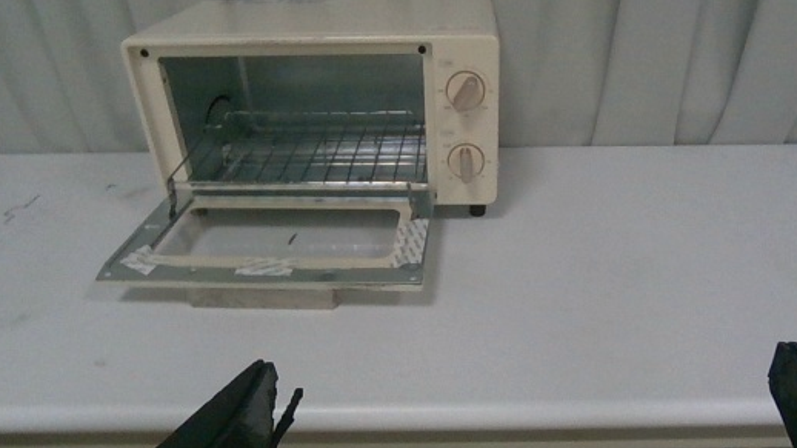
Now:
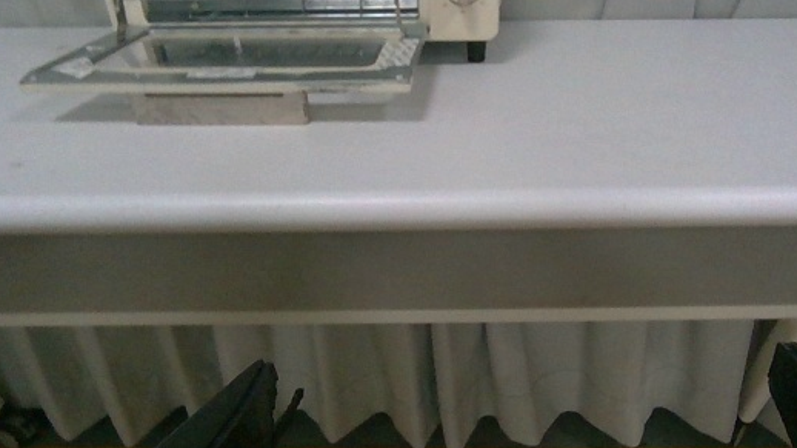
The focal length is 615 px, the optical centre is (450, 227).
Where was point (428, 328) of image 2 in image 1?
hidden
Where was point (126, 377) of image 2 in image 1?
hidden
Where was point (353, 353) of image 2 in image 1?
hidden
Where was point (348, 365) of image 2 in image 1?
hidden
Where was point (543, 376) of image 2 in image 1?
hidden
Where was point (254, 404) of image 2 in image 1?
on the gripper
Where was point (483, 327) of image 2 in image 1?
hidden
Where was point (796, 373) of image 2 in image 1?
on the gripper
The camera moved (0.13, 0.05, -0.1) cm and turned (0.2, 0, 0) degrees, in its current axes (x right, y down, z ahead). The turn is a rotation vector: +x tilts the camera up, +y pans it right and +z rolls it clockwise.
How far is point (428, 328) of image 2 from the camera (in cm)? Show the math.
Match in image 1: hidden, so can't triangulate
Depth ≈ 88.4 cm
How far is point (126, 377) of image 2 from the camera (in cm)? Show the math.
Match in image 1: hidden, so can't triangulate
Depth ≈ 93.8 cm
